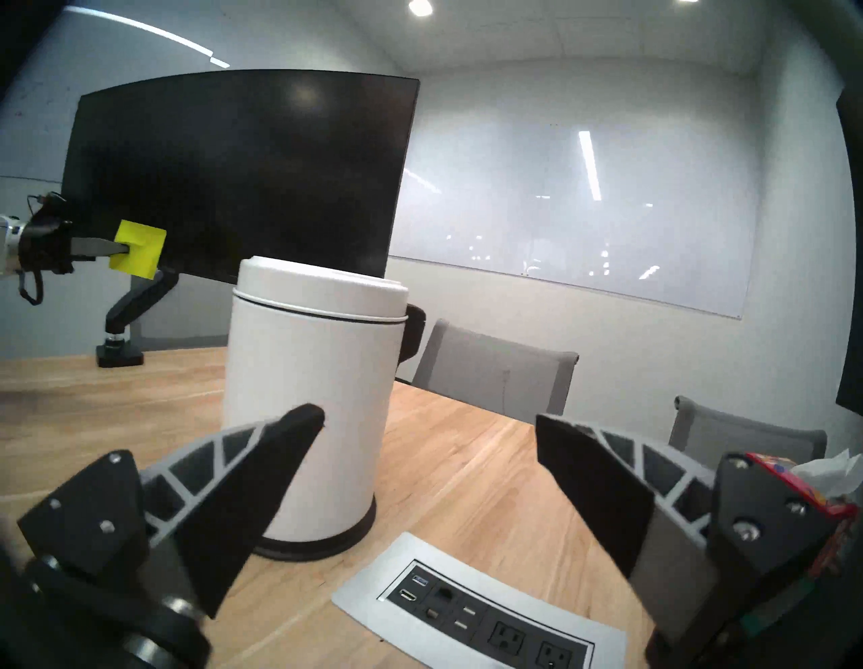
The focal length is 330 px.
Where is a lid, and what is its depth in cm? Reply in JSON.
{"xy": [271, 282], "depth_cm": 24.8}
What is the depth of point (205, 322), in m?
1.15
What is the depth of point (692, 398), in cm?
187.2
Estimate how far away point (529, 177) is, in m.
2.41
